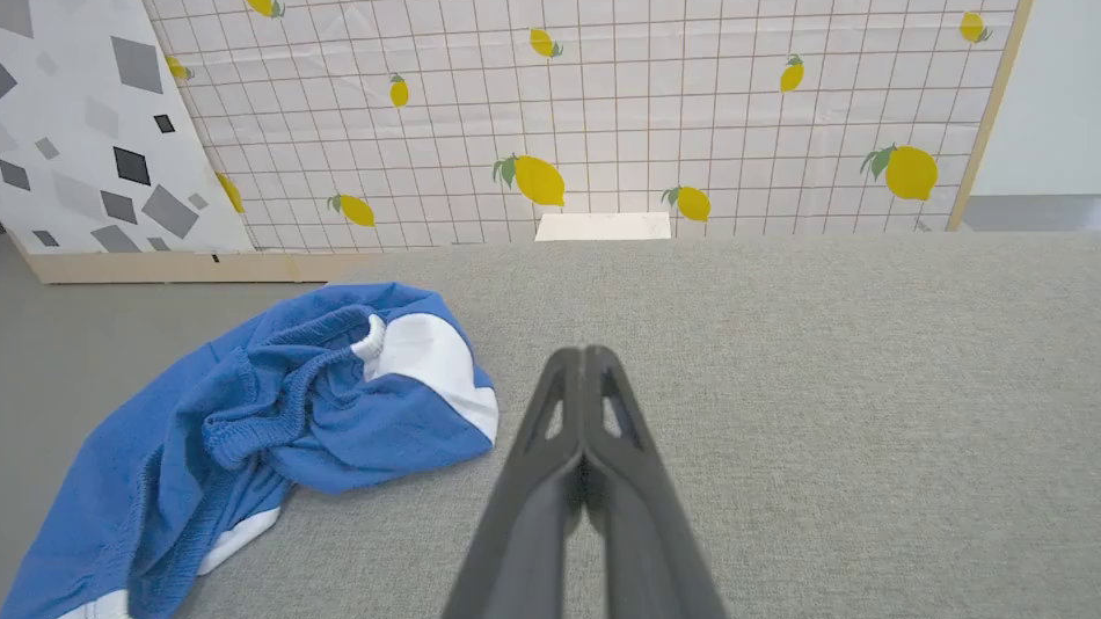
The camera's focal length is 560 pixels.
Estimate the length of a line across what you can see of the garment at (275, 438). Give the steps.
Real size ~ 22.0 cm
Opposite edges: (6, 599), (459, 329)
Apparent size = sqrt((459 - 6)**2 + (599 - 329)**2) = 527 px
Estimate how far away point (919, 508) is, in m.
0.230
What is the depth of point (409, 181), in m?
0.956
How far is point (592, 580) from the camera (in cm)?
22.6
